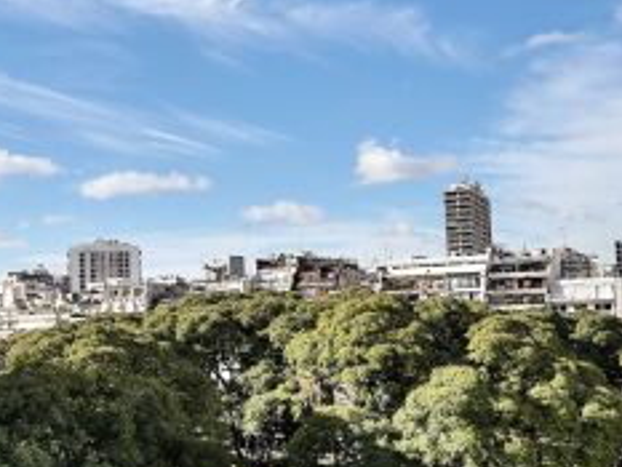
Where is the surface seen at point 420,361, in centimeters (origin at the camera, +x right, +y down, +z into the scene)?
(530, 651, 4823)

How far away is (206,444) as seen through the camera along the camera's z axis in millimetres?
40893

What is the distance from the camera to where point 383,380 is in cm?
4763

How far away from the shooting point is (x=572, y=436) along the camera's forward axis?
131ft

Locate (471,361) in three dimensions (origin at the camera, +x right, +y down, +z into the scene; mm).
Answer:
(7999, 6669, 49791)

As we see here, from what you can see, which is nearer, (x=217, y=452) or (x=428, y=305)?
(x=217, y=452)

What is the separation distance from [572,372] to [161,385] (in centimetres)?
1882

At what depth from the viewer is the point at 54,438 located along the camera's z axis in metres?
34.6

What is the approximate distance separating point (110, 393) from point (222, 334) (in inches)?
977

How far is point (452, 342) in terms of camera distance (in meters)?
56.8

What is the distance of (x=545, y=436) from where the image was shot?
39.5 meters

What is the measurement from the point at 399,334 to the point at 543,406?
9.47 metres

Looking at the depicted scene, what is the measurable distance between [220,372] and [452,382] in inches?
1188

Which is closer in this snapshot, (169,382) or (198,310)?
(169,382)

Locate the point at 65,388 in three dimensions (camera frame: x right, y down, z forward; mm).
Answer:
(-10254, 6485, 37628)

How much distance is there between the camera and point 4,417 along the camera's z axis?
112 ft

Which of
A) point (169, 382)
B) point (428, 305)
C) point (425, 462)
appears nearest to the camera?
point (425, 462)

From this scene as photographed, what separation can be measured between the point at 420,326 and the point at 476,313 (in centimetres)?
1514

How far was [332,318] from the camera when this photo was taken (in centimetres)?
5453

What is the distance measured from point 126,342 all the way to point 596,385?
83.2 feet

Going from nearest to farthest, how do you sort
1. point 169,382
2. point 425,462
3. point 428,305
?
point 425,462, point 169,382, point 428,305

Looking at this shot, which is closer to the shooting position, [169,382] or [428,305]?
[169,382]

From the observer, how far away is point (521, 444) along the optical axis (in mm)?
38195
